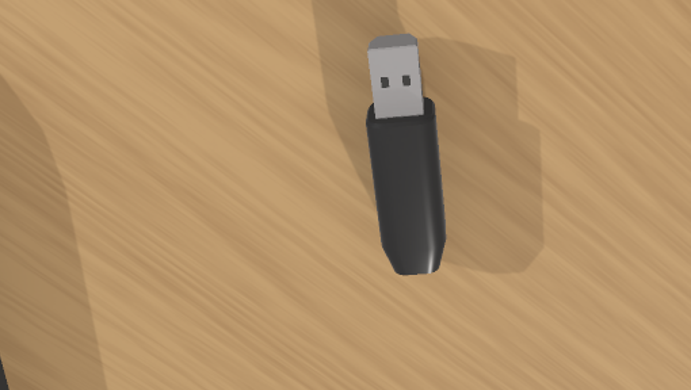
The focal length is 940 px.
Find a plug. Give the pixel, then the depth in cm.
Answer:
(404, 157), 15.7 cm

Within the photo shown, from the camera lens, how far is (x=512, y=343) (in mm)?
187

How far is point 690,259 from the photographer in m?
0.17

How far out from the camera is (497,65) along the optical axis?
16.2cm

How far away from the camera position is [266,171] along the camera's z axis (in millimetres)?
174

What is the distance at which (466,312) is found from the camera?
184 millimetres

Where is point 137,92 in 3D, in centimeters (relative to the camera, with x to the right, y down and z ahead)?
(-3.7, -1.8, 17.0)

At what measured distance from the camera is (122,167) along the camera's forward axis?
176 mm

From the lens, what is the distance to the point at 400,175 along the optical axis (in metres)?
0.16

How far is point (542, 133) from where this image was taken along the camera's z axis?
167 millimetres

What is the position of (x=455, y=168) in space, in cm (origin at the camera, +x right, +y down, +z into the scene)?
(2.0, -0.5, 17.1)
